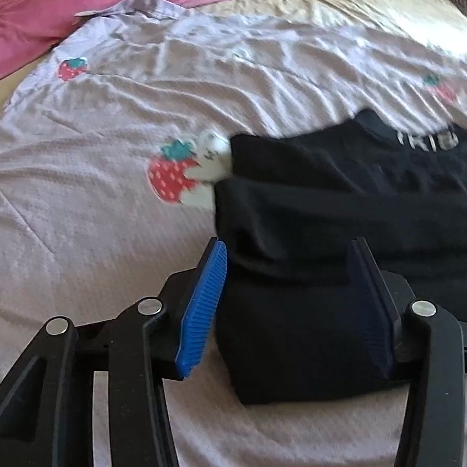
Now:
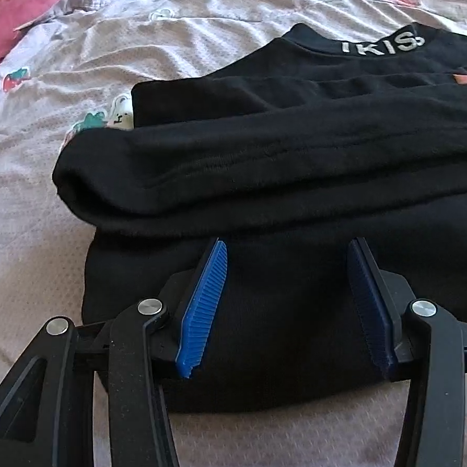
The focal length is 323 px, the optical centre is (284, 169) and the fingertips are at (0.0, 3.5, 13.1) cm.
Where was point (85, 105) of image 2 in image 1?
[171, 130]
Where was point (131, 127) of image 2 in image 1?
[232, 172]
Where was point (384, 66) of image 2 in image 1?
[427, 160]
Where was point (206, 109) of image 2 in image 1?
[304, 176]
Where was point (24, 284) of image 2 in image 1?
[112, 289]
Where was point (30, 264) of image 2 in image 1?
[119, 272]
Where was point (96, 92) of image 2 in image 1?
[182, 119]
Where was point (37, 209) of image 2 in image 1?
[124, 220]
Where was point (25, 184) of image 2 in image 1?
[107, 191]
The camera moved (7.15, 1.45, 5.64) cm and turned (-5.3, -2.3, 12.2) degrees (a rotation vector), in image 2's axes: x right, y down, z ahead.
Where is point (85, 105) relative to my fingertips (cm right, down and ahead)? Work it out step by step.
Match in image 1: (171, 130)
Lens distortion: too large to triangulate
Depth: about 24.9 cm
Right of the camera: about -18.0 cm
Down from the camera: about -5.8 cm
Offset = (right, down, depth) - fingertips = (-18.0, -5.8, 24.9) - (0.0, 3.5, 13.1) = (-18.0, -9.3, 11.8) cm
Would the fingertips close on that exact spot? no
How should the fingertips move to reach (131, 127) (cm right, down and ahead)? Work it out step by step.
Match in image 1: (232, 172)
Lens distortion: too large to triangulate
Depth: about 22.1 cm
Right of the camera: about -11.4 cm
Down from the camera: about -3.1 cm
Offset = (right, down, depth) - fingertips = (-11.4, -3.1, 22.1) - (0.0, 3.5, 13.1) = (-11.4, -6.6, 9.0) cm
Would the fingertips close on that exact spot? no
